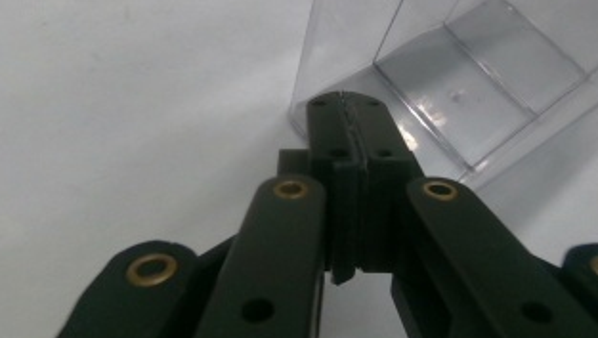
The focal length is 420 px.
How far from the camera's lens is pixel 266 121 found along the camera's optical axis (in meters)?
0.14

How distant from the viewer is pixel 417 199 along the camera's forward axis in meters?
0.08

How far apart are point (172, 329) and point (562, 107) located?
0.17 metres

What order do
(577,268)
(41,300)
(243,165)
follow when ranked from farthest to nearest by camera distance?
1. (243,165)
2. (41,300)
3. (577,268)

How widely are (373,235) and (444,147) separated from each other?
0.239 feet

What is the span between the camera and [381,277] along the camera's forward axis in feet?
0.40

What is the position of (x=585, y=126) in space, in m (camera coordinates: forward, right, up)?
(0.162, 0.116, 0.017)

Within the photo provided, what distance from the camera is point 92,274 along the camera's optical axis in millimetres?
110

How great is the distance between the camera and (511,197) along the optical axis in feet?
0.47

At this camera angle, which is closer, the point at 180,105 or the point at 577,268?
the point at 577,268

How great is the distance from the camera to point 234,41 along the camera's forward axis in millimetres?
153

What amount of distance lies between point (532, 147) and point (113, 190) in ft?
0.48

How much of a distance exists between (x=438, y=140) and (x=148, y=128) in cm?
9.9

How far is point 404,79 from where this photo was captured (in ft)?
0.53

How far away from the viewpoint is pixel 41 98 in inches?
5.17

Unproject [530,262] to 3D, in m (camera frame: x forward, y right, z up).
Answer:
(0.062, 0.035, -0.014)

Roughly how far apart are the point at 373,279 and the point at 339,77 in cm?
7.5

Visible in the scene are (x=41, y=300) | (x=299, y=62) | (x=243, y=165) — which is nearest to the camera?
(x=41, y=300)

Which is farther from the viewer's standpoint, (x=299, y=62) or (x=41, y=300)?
(x=299, y=62)

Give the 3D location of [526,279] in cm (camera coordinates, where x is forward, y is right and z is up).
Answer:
(5.8, 3.3, -1.6)

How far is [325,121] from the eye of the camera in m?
0.10

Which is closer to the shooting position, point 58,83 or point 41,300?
point 41,300

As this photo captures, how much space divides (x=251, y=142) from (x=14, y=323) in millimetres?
78
